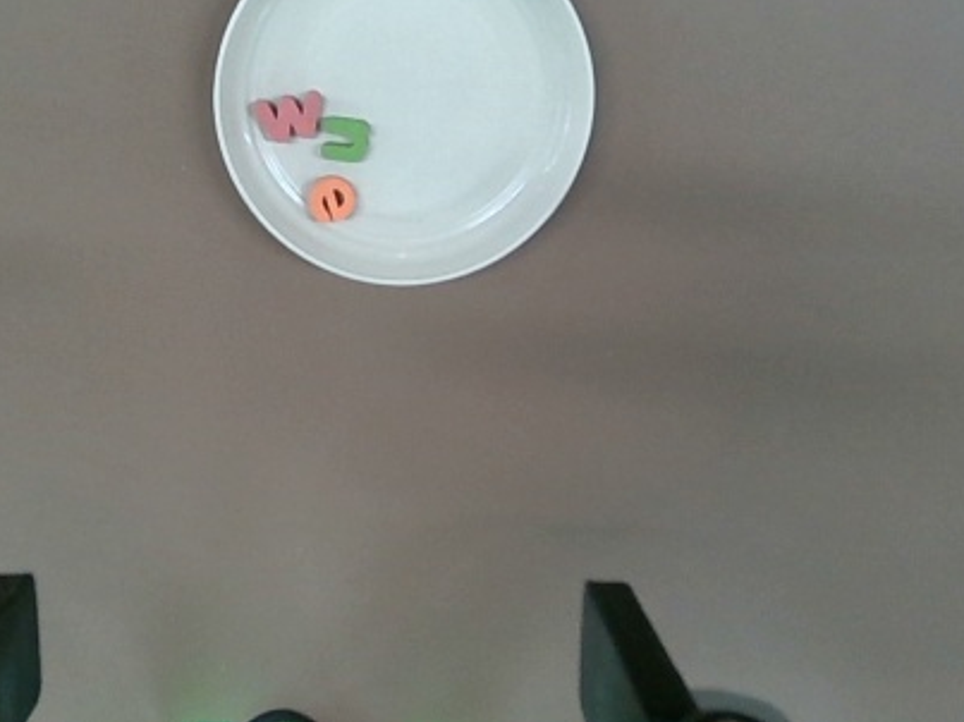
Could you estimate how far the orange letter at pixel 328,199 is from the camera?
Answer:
The depth of the orange letter at pixel 328,199 is 51.5 centimeters.
